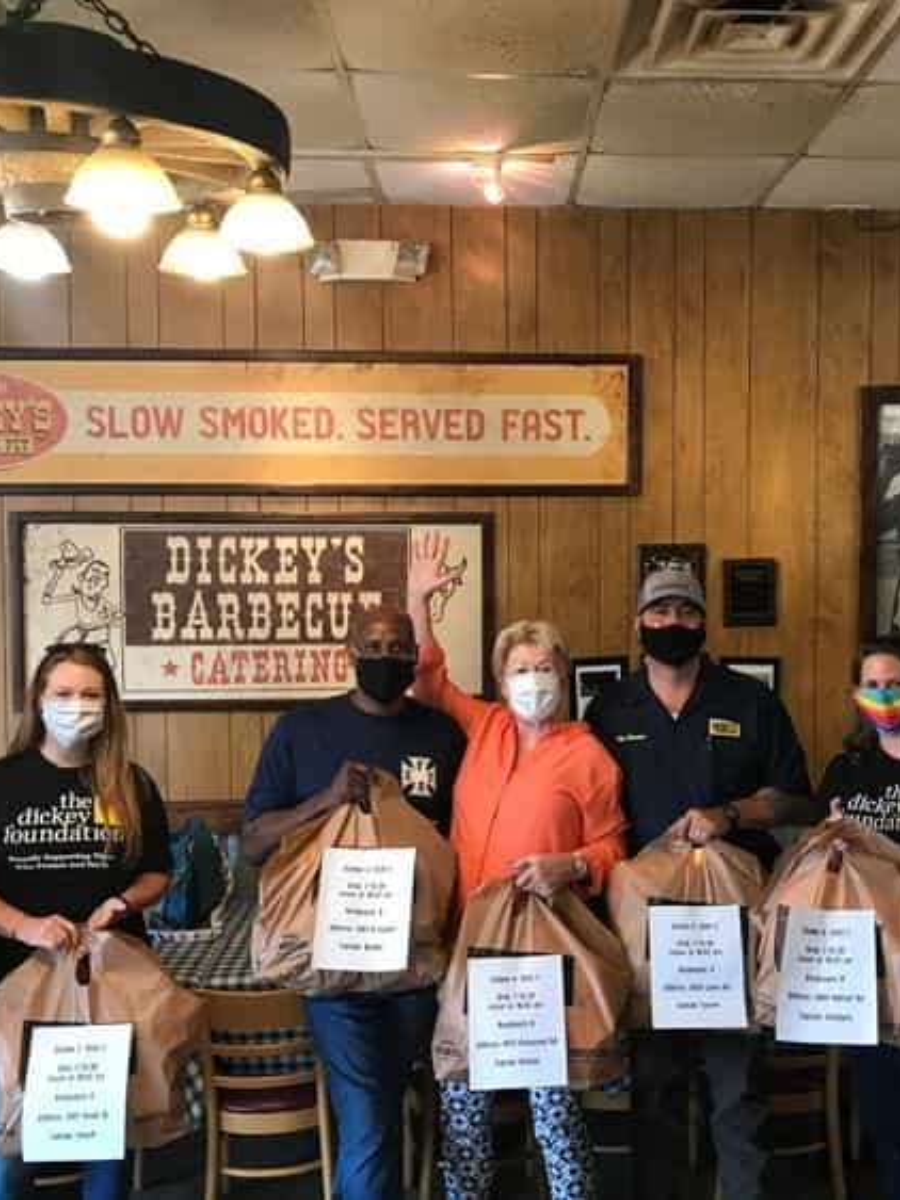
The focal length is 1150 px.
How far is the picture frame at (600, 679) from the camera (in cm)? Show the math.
Edge pixels: (582, 657), (582, 720)
True span ≈ 21.6 cm
Span in pixels = 720 - 657 = 63 px
Depth = focal length * true span / span in pixels = 1150 * 21.6 / 63 = 394.3 cm
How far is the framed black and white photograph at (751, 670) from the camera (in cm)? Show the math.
Edge pixels: (722, 658), (780, 687)
True span ≈ 22.4 cm
Span in pixels = sqrt((780 - 722)^2 + (687 - 658)^2) = 65 px
Depth = focal length * true span / span in pixels = 1150 * 22.4 / 65 = 396.3 cm
